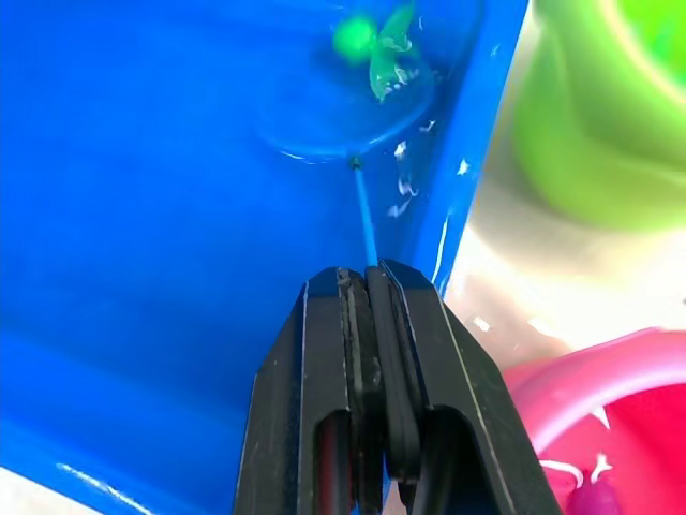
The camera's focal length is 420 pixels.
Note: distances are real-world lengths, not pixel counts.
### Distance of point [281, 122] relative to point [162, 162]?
2.3 inches.

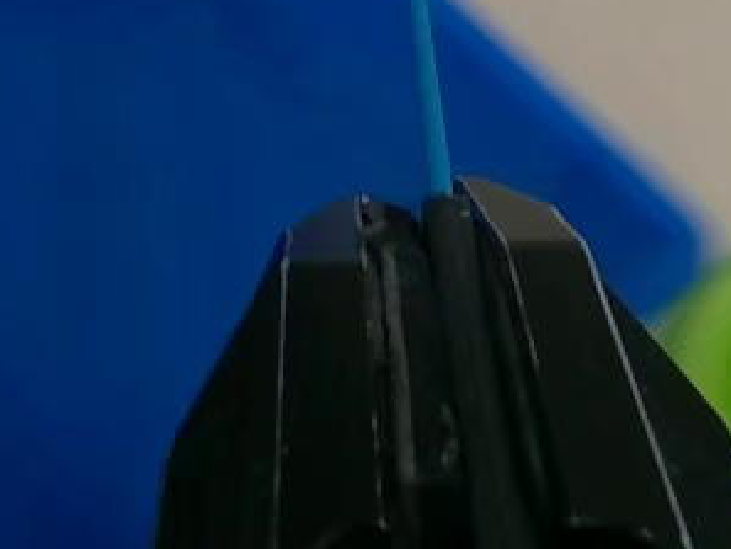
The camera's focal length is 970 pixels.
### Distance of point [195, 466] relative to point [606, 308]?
1.2 inches.

